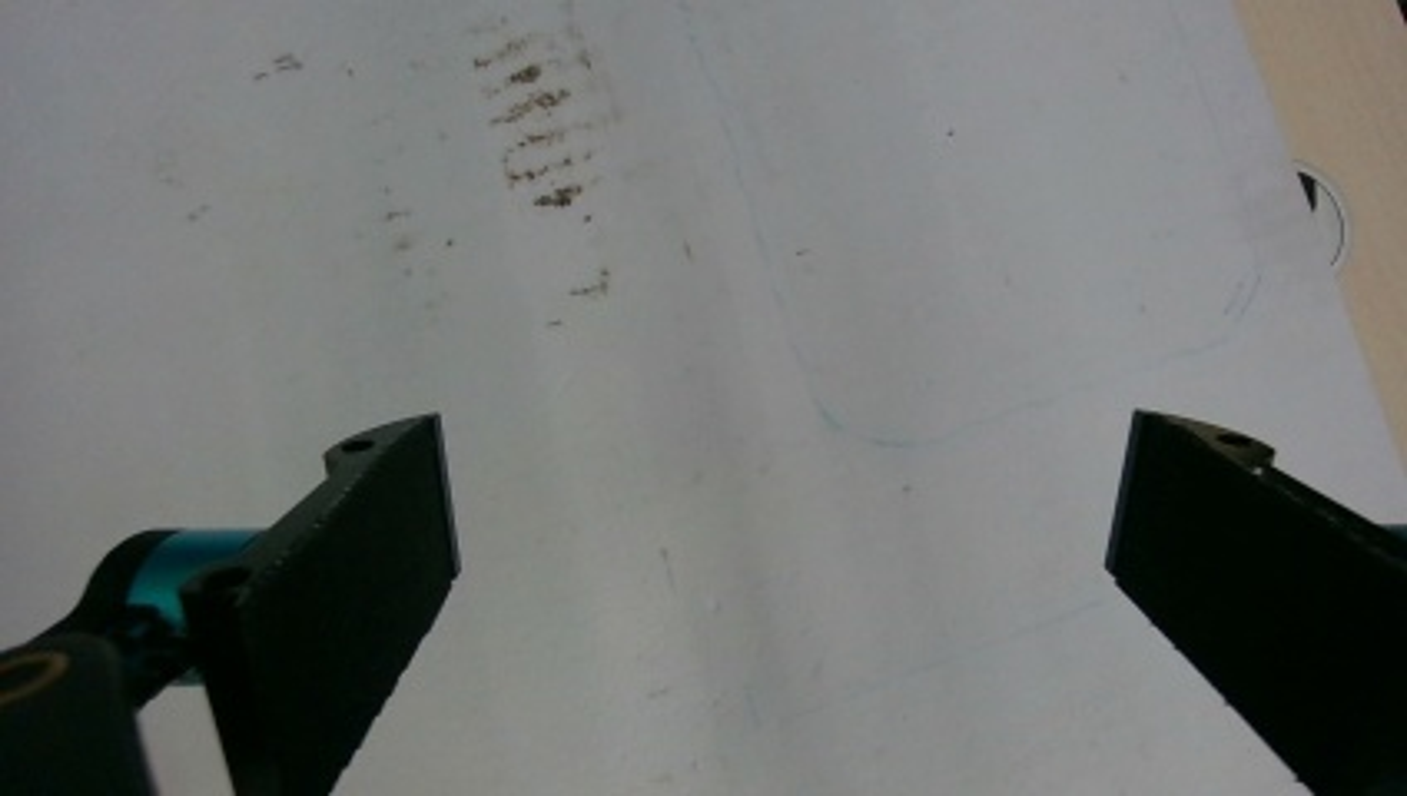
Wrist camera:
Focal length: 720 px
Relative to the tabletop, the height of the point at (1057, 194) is 0 millimeters.
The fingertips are 130 millimeters off the tabletop.
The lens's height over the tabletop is 242 millimeters.
